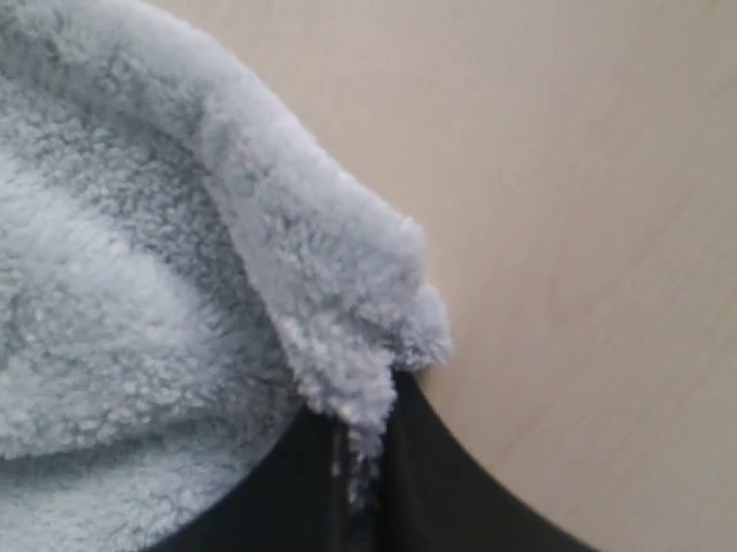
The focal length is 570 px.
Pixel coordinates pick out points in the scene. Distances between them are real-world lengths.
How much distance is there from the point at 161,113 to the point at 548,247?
7.9 centimetres

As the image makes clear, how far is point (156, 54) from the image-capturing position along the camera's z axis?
101mm

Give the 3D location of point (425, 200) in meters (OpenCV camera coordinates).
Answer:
(0.012, -0.010, 0.113)

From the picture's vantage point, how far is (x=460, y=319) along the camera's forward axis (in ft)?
0.385

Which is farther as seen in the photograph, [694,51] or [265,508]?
[694,51]

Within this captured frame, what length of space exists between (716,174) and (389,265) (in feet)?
0.223

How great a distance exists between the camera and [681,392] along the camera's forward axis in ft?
0.402

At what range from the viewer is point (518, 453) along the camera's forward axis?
12.6 cm

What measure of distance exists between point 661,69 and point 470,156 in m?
0.039

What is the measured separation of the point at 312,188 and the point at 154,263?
3.3 cm

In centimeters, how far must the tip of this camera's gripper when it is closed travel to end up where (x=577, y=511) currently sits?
5.6

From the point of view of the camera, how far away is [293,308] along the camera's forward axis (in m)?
0.103

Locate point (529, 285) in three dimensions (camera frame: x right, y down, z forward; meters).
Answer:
(0.033, 0.007, 0.116)

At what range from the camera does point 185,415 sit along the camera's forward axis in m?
0.106

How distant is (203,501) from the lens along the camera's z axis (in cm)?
10.8

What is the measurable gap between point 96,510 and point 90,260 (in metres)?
0.047

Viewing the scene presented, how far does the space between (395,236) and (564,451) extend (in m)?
0.065

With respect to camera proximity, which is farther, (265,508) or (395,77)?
(395,77)

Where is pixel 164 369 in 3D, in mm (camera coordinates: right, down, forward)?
(-36, 21, 103)

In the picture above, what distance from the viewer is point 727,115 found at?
0.362 feet

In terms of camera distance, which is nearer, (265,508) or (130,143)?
(265,508)

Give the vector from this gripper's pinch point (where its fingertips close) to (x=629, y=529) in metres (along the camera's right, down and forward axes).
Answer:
(0.060, 0.031, 0.010)

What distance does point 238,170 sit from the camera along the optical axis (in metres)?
0.103

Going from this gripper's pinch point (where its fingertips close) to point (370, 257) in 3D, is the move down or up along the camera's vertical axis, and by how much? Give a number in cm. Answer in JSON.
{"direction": "up", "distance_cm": 3.1}

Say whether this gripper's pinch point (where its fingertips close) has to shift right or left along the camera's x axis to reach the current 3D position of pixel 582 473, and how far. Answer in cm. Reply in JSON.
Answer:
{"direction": "right", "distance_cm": 4.8}
